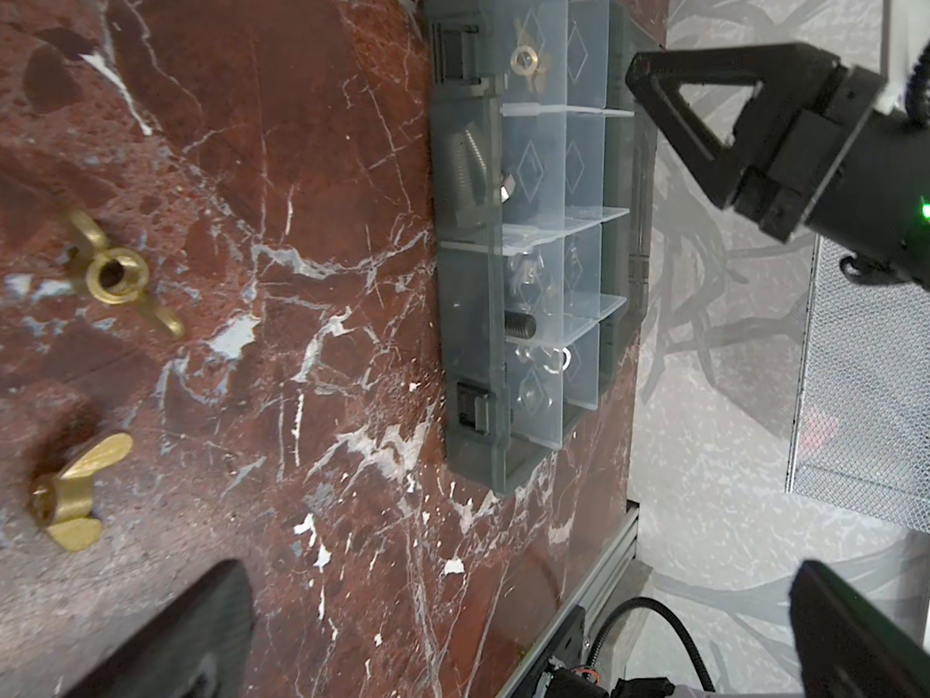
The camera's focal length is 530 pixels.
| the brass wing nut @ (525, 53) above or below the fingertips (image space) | above |
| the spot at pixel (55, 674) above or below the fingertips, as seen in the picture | below |
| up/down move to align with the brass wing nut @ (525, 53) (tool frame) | up by 6.1 cm |
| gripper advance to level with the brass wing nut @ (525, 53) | 28.8 cm |
